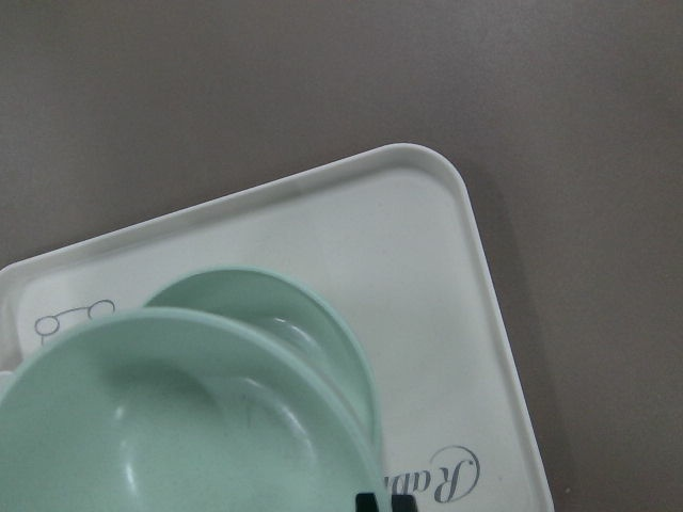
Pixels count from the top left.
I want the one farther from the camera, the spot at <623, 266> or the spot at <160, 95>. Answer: spot at <160, 95>
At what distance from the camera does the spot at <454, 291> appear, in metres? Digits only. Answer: 0.254
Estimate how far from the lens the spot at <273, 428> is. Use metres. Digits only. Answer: 0.210
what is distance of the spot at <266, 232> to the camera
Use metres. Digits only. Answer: 0.278
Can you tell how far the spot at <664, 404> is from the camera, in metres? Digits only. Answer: 0.233
